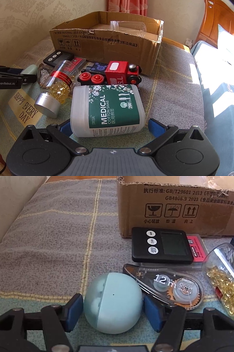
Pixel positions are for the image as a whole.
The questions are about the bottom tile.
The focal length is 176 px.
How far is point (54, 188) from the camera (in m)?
0.34
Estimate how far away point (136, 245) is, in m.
0.19
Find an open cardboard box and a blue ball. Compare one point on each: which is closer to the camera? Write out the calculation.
Open cardboard box: at (185, 208), depth ≈ 19.6 cm
Blue ball: at (113, 302), depth ≈ 13.3 cm
Compare the depths: 13.3 < 19.6
Answer: blue ball
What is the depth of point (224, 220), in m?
0.21
